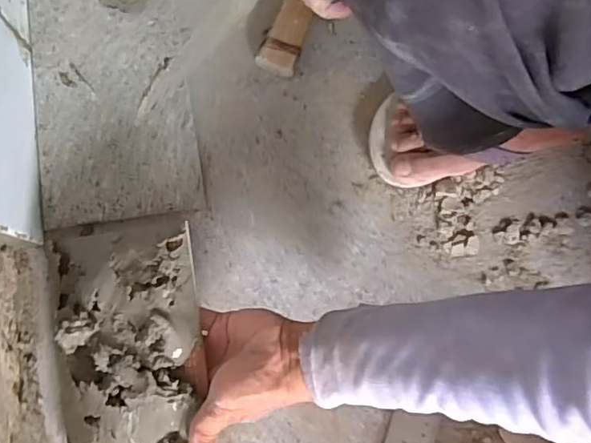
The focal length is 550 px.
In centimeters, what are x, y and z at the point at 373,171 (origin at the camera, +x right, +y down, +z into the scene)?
(7.5, -5.2, 55.5)

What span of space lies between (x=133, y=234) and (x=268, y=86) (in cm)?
21.2

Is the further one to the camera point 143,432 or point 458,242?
point 458,242

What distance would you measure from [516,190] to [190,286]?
33.9cm

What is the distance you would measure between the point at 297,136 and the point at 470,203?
182 mm

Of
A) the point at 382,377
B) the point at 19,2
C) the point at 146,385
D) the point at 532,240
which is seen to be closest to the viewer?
the point at 382,377

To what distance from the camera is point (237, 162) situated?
0.537 metres

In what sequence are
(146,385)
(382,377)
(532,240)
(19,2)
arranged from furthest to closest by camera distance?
(532,240) → (19,2) → (146,385) → (382,377)

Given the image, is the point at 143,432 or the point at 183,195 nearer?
the point at 143,432

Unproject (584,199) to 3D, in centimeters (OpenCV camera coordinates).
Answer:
(28.0, -2.5, 57.6)

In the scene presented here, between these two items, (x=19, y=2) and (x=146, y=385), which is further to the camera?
(x=19, y=2)

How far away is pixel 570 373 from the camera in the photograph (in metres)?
0.318

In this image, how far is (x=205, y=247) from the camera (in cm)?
52.4

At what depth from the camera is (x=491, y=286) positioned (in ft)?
1.818

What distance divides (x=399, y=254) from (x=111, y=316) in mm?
274

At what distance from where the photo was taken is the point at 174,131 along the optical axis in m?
0.523

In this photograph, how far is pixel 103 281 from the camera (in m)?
0.440

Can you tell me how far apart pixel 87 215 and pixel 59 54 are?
0.555 feet

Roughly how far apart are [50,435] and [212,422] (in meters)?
0.172

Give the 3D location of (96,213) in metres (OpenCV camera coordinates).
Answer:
(-0.190, -0.008, 0.503)

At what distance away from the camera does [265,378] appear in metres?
0.405

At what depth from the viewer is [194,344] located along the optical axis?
44.1 cm

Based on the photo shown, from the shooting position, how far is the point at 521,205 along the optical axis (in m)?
0.570
